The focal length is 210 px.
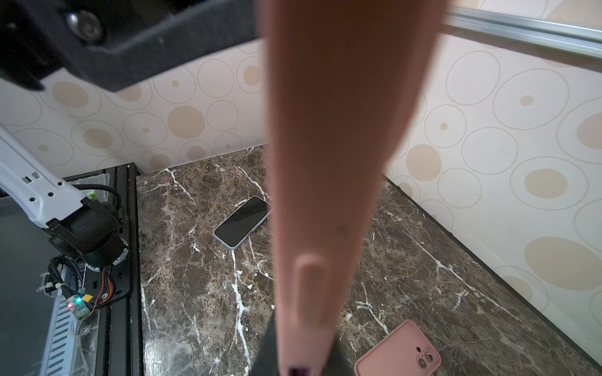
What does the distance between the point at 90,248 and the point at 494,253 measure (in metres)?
0.868

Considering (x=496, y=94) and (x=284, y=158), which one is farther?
(x=496, y=94)

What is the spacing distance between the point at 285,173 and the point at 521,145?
614 millimetres

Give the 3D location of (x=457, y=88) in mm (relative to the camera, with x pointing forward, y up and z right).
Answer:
(504, 220, 376)

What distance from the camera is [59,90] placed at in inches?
19.04

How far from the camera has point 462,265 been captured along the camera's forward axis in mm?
512

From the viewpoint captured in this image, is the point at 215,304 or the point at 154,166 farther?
the point at 154,166

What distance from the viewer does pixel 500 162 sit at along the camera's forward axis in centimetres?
47.2

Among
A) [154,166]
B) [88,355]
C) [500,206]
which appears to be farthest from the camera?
[154,166]

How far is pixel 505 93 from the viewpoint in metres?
0.433

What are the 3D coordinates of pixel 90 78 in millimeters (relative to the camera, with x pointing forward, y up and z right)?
(67, 32, -68)

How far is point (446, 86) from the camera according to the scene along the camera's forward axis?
52.2cm

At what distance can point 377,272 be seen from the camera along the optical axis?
0.480m

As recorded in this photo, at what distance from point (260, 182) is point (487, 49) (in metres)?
0.611

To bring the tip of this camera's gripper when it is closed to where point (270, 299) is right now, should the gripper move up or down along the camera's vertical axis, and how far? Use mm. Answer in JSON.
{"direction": "down", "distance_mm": 163}

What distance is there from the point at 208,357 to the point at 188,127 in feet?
1.933

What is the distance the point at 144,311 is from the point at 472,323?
63.8 cm

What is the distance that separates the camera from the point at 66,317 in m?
0.369

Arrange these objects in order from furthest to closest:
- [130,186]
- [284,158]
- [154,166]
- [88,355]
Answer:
[154,166] → [130,186] → [88,355] → [284,158]

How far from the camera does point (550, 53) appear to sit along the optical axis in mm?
370

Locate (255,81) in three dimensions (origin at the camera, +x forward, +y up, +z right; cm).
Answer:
(69.8, 32.4, -15.0)

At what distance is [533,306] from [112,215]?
2.937 ft

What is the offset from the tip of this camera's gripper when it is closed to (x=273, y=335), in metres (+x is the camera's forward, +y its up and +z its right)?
(-0.025, 0.004, -0.008)

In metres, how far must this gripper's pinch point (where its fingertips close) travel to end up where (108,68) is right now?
0.106

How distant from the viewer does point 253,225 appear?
53.1 centimetres

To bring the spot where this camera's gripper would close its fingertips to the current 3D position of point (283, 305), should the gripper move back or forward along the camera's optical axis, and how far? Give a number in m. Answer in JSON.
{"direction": "back", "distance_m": 0.054}

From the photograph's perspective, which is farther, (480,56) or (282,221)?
(480,56)
